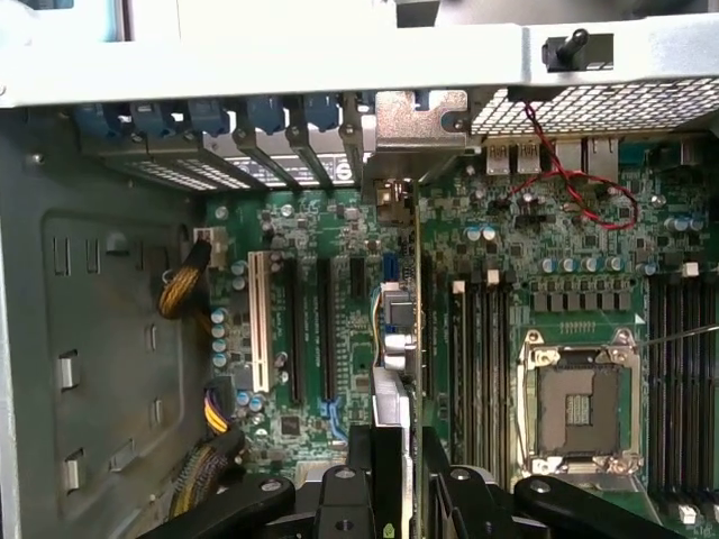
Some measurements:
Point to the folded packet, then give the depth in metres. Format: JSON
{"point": null, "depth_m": null}
